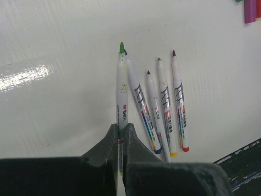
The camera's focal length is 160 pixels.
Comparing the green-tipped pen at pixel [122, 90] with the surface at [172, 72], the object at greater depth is the surface at [172, 72].
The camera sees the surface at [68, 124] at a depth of 0.173 metres.
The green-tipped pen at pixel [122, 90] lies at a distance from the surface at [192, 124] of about 0.143 metres.
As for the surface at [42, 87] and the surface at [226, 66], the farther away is the surface at [226, 66].
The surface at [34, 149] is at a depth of 0.168 metres.
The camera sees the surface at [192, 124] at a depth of 0.223 metres.
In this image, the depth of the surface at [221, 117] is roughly 0.238 metres.
